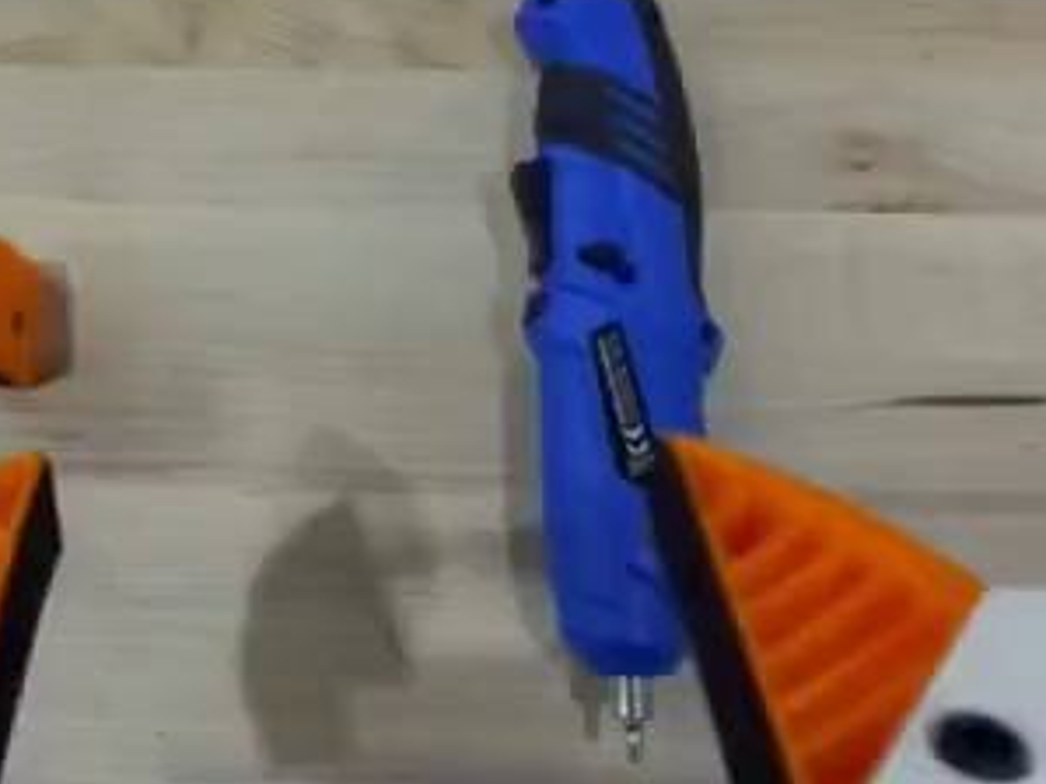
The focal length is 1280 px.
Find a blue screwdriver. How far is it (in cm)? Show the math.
Position in the image: (617, 323)
Endpoints: (535, 377), (716, 360)
Apparent size = √((716 - 535)² + (377 - 360)²) = 182 px
Actual size ≈ 5.2 cm
Distance from the camera = focal length × actual size / apparent size = 1280 × 5.2 / 182 = 36.6 cm
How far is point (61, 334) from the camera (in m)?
0.411
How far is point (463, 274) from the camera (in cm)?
40.4
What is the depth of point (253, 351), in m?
0.406
